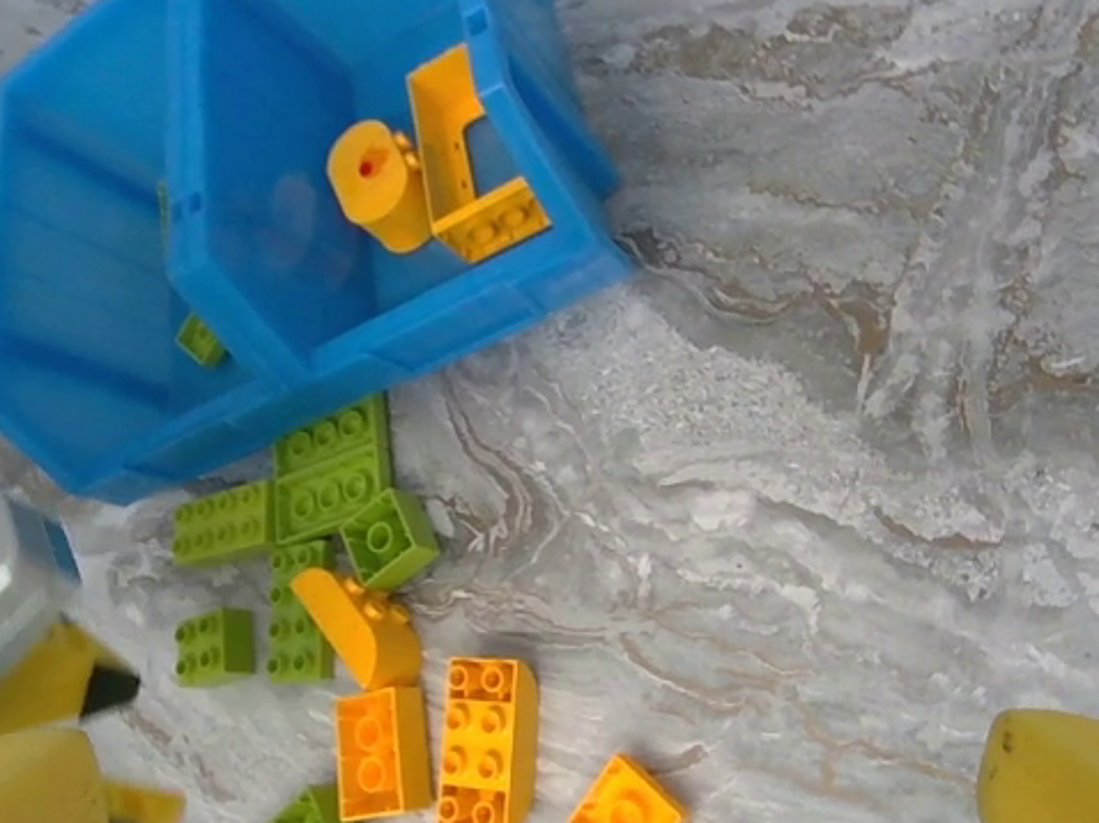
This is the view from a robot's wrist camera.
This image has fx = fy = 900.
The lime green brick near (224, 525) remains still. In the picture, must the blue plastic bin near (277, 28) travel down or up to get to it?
down
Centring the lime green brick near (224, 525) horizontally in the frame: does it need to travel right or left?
right
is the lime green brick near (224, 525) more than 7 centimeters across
no
